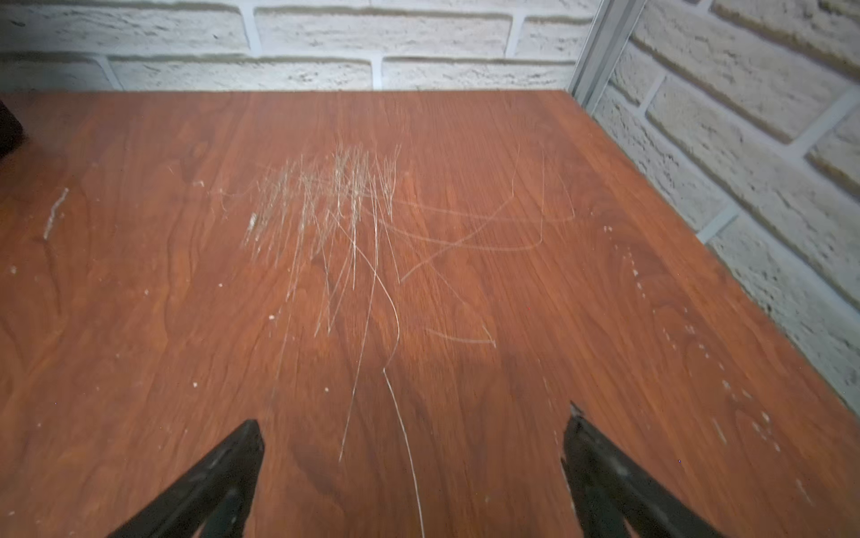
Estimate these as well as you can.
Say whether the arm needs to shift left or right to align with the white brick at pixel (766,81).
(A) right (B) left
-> A
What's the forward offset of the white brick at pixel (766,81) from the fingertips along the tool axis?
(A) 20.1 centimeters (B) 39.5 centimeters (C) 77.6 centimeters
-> A
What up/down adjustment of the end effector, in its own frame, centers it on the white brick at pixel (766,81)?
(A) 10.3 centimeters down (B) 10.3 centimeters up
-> B
